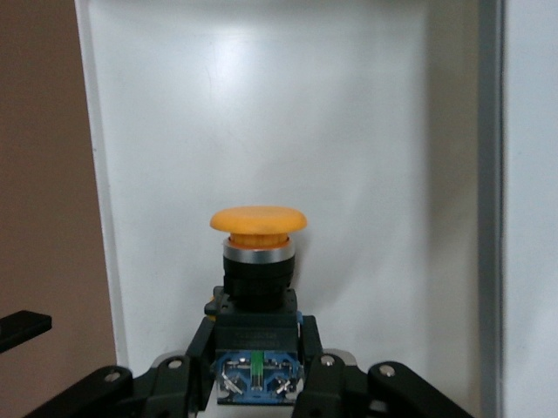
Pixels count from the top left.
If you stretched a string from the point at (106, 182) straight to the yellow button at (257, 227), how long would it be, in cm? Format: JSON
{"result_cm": 13.2}
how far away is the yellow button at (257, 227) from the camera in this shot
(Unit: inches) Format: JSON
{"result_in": 5.9}
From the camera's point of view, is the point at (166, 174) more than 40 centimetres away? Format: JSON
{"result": false}
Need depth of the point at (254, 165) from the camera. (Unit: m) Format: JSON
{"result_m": 0.217}
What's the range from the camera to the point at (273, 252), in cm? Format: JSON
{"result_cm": 14.5}
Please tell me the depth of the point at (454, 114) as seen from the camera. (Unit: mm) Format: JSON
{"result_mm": 209}
